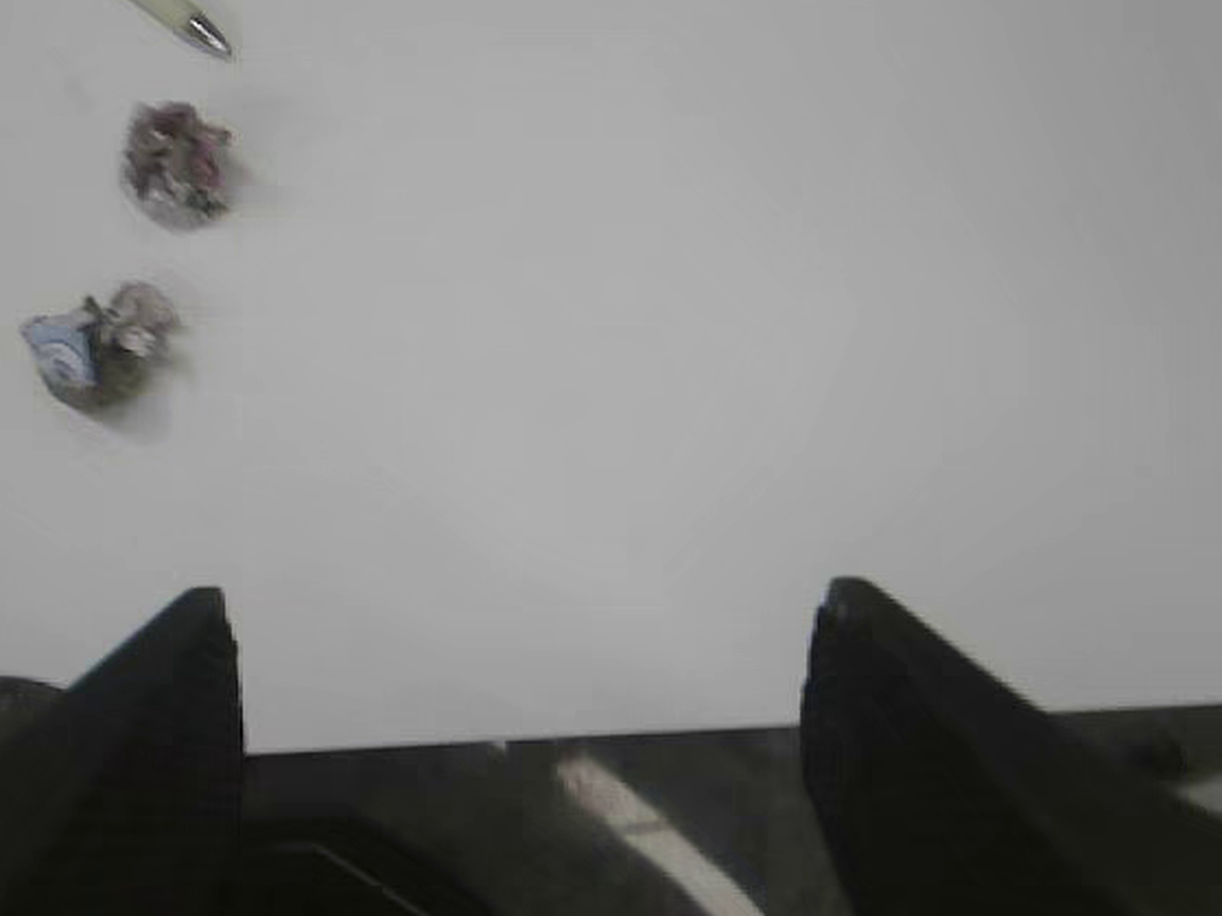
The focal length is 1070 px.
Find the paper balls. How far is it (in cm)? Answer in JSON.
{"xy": [175, 158], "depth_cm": 31.9}
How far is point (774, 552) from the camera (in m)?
0.308
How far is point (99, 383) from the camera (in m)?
0.300
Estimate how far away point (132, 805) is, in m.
0.090
